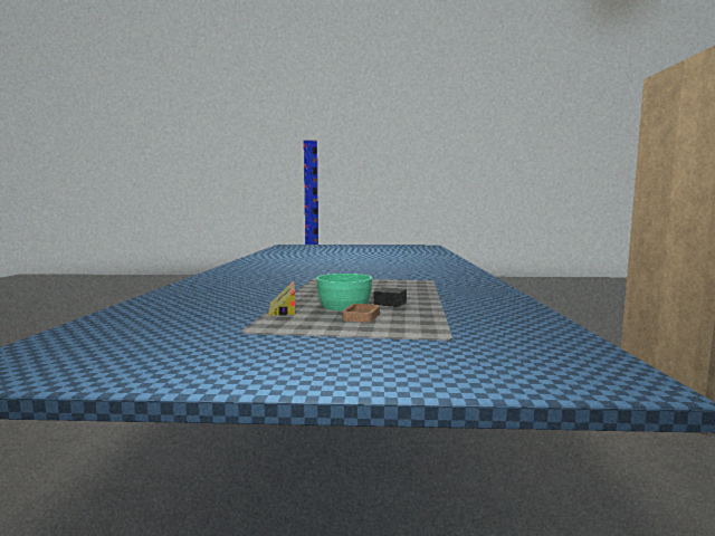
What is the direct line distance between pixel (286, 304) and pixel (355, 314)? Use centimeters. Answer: 14.0
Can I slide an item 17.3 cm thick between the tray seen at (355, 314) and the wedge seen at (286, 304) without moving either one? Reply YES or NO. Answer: NO
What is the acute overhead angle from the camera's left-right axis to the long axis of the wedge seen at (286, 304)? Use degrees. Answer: 81
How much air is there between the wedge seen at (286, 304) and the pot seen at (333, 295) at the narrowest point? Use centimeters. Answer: 4.5
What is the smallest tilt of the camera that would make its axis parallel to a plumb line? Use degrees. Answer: 82
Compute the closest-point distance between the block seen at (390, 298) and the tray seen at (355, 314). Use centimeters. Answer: 6.2
